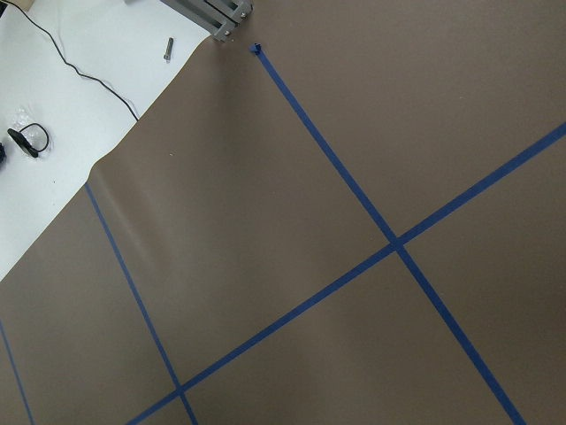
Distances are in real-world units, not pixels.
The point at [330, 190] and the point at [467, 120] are 17.1 centimetres apart.
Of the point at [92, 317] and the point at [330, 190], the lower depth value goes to the point at [330, 190].
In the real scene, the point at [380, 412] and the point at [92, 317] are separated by 52.0 centimetres, point to point.
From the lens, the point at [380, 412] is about 47.1 centimetres away.
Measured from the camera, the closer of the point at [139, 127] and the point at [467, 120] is the point at [467, 120].
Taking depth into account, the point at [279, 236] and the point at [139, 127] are 32.2 centimetres apart.
